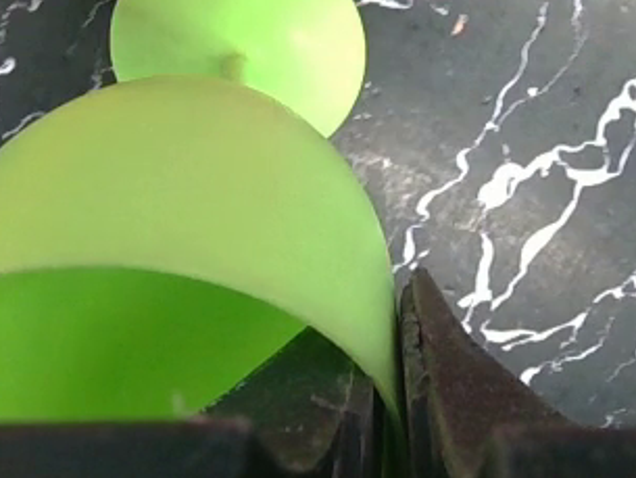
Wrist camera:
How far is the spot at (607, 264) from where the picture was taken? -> 31.8 cm
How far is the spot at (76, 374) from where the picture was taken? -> 15.7 cm
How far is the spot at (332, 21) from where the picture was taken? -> 27.3 cm
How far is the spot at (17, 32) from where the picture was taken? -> 29.1 cm
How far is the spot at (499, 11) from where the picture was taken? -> 28.2 cm
